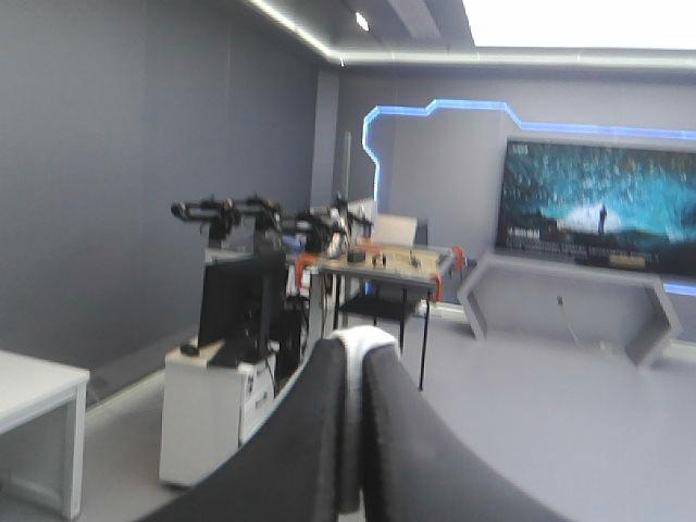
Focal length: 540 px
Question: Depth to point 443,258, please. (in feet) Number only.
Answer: 10.4

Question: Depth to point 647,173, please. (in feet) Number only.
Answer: 13.9

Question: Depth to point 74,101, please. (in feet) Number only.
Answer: 8.4

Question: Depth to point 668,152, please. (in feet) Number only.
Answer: 13.7

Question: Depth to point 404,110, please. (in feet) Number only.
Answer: 15.9

